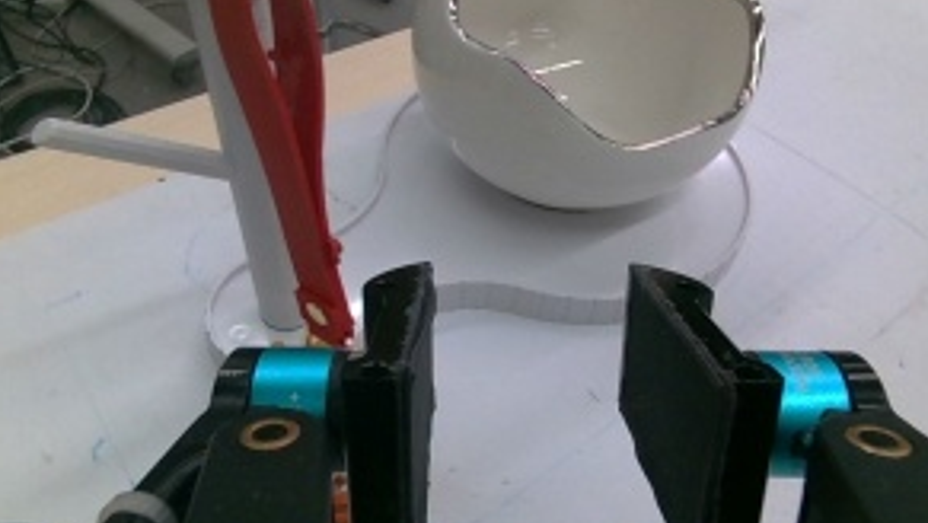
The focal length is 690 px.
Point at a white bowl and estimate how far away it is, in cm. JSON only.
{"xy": [588, 36], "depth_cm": 31.5}
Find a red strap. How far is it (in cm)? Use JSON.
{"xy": [275, 90], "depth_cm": 15.0}
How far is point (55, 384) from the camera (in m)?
0.24
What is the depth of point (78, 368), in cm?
24.1
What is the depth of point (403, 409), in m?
0.08
